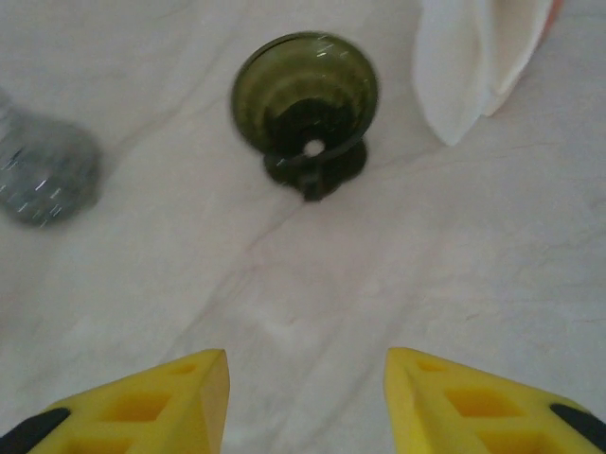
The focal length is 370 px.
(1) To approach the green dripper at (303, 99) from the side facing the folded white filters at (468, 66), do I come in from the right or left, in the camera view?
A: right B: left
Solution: A
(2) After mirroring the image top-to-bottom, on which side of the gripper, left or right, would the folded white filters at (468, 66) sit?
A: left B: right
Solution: B
